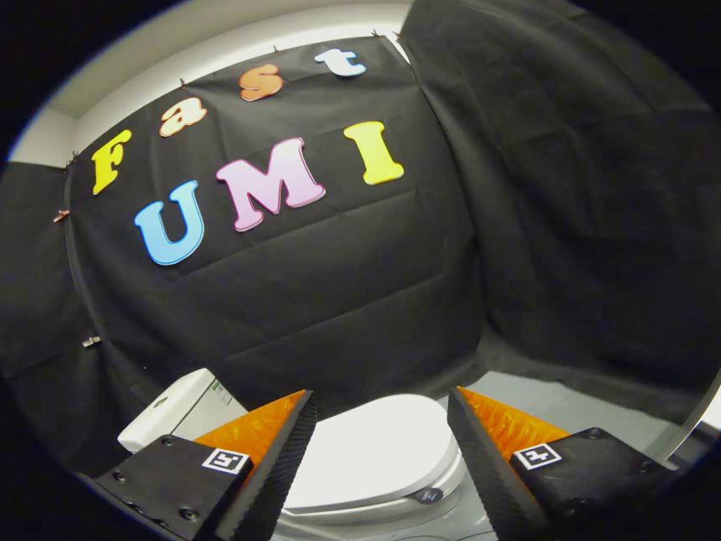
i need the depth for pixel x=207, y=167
91.8 centimeters
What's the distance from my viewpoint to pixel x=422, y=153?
100.9 centimeters
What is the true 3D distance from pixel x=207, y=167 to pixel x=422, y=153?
88.3 centimeters
